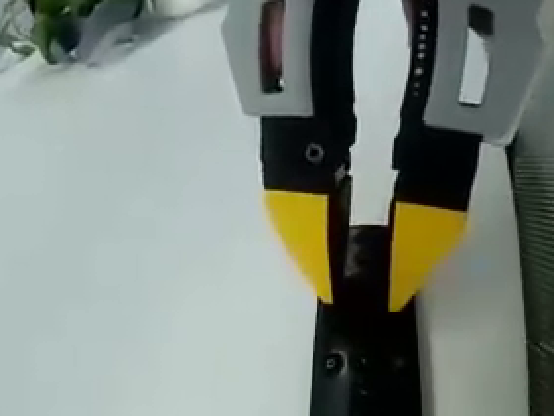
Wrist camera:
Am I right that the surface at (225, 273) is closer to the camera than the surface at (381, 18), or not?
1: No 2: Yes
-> 2
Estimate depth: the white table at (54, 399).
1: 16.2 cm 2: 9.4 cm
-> 1
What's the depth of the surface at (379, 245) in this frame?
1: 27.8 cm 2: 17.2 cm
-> 2
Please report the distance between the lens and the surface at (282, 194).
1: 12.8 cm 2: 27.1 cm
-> 1
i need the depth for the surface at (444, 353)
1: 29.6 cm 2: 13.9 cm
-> 2
